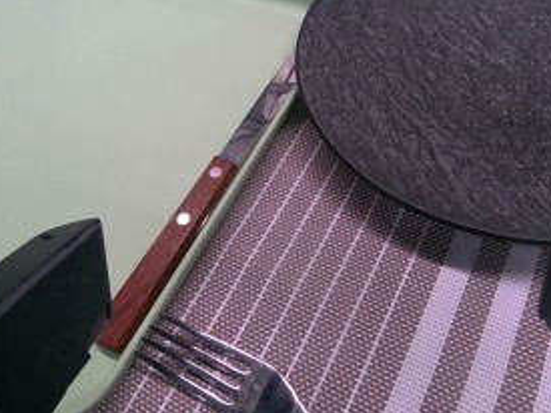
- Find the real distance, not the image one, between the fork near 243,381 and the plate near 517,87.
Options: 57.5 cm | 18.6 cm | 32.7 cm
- 18.6 cm
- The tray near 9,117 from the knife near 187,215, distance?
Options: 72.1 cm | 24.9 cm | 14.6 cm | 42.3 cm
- 14.6 cm
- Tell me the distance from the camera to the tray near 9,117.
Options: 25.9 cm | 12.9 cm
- 25.9 cm
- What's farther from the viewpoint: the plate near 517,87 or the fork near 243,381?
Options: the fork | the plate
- the plate
